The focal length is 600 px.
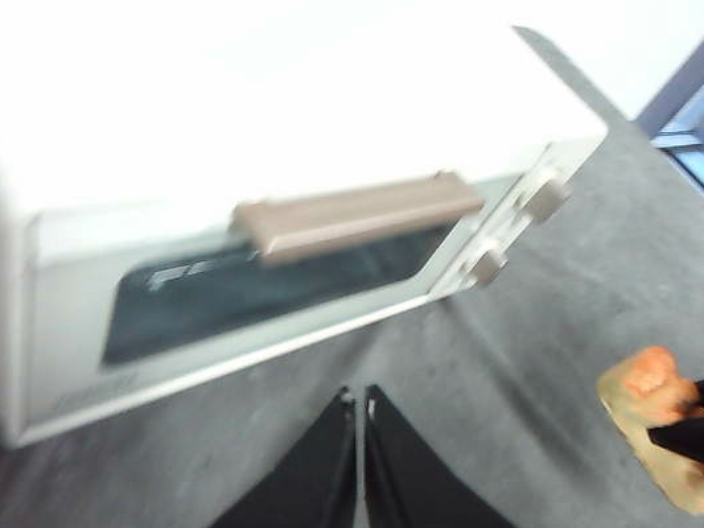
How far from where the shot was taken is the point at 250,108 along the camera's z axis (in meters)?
0.267

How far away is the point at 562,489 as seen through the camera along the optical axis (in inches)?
18.05

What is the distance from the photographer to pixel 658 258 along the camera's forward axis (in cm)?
74.1

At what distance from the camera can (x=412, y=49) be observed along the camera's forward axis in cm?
36.5

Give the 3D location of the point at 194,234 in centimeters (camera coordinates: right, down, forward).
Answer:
(-6.5, -1.2, 24.8)

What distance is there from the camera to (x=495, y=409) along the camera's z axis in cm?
48.3

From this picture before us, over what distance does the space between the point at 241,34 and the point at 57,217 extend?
0.486 feet

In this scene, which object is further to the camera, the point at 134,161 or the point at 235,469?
the point at 235,469

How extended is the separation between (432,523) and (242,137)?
0.679 feet

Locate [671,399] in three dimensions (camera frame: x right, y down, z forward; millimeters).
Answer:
(188, 80, 353)

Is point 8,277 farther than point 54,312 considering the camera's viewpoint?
No

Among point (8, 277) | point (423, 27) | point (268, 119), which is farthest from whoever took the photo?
point (423, 27)

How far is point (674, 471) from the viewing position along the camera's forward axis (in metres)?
0.343

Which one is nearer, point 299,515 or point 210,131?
point 299,515

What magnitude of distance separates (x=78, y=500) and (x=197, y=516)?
6.4 cm

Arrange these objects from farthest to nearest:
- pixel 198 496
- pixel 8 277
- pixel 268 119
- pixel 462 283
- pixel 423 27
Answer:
1. pixel 462 283
2. pixel 423 27
3. pixel 198 496
4. pixel 268 119
5. pixel 8 277

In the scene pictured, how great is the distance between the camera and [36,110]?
0.219 m

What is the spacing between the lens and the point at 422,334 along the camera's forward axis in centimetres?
50.5

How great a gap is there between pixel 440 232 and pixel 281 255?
18.7 cm

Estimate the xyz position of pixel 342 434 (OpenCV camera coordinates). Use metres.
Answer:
(-0.001, 0.027, 0.096)

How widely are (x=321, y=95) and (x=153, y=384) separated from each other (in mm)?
190

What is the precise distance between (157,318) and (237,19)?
0.158 metres

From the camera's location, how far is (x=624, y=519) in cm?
46.5
